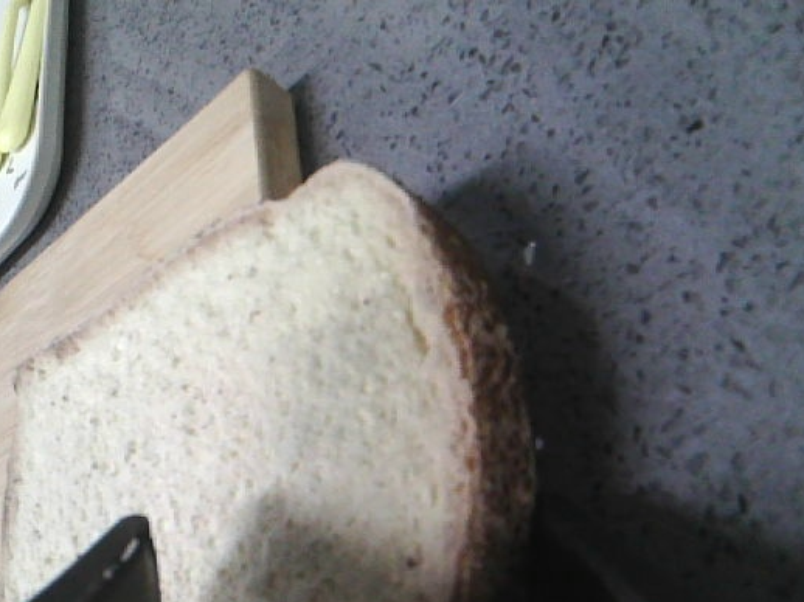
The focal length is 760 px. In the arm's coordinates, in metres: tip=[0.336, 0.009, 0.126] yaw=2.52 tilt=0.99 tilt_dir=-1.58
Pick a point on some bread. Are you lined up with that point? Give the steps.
Bread: pixel (298, 399)
Spot straight below the gripper: (353, 564)
Gap right in the picture ≈ -0.010 m
Gap up in the picture ≈ 0.029 m
Picture right, in the arm's axes = (cos(yaw), sin(yaw)) = (cos(2.52), sin(2.52)) = (-0.813, 0.582)
Picture up, in the arm's axes = (-sin(yaw), cos(yaw)) = (-0.582, -0.813)
Move = gap right * picture right + gap up * picture up = -0.010 * (-0.813, 0.582) + 0.029 * (-0.582, -0.813) = (-0.009, -0.029) m
Goal = tip + move = (0.336, 0.009) + (-0.009, -0.029) = (0.327, -0.020) m
Distance to move = sqrt((-0.009)^2 + (-0.029)^2) = 0.030 m
Lined up (within 0.02 m)? 0.030 >= 0.02, so no
